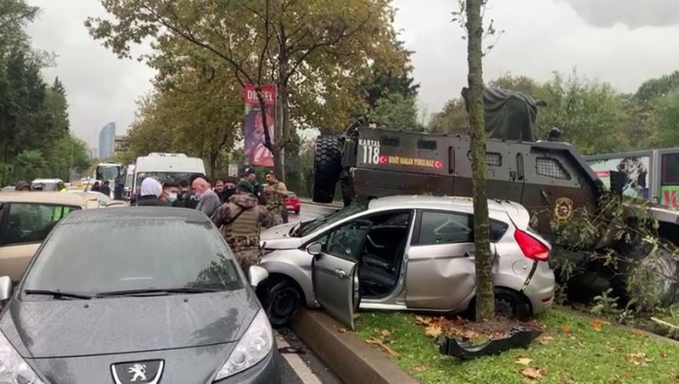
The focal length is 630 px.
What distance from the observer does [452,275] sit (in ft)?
21.1

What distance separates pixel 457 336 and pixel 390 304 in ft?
4.04

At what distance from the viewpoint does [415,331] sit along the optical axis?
19.5ft

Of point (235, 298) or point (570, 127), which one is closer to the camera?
point (235, 298)

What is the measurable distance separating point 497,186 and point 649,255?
2446 millimetres

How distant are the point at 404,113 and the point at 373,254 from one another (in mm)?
35299

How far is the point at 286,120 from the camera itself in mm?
19766

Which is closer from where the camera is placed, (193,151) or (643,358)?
(643,358)

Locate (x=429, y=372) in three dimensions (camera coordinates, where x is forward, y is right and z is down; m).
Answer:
(4.77, 0.68, 1.37)

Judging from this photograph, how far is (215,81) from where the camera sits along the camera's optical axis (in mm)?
24969

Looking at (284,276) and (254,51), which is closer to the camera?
(284,276)

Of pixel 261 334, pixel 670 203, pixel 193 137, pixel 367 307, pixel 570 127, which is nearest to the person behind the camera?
pixel 261 334

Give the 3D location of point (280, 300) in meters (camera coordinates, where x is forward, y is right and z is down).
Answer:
(6.86, -0.64, 1.18)

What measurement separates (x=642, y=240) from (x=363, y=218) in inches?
135

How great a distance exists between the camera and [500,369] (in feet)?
15.1

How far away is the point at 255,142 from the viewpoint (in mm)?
19641

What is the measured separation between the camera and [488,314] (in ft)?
18.5

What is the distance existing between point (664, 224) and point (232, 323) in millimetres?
6981

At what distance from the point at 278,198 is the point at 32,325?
8.71m

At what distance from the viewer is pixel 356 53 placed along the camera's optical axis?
754 inches

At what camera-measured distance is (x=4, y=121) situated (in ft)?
183

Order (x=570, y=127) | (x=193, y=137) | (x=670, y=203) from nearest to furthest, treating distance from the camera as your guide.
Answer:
1. (x=670, y=203)
2. (x=193, y=137)
3. (x=570, y=127)

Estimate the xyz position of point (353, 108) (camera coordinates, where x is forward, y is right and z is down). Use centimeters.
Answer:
(2622, 59, -349)
